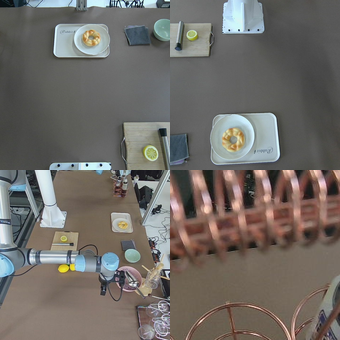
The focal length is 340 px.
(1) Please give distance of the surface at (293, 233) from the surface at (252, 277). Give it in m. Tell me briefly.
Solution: Close to 0.353 meters.
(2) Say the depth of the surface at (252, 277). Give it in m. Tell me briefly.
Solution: 0.435 meters, roughly.
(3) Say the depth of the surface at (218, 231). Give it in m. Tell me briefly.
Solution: Estimated at 0.081 meters.
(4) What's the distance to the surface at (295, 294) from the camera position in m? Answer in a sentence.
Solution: It's about 0.420 meters away.
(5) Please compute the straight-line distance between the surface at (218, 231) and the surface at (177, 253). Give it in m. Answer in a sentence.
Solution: The distance is about 0.011 meters.
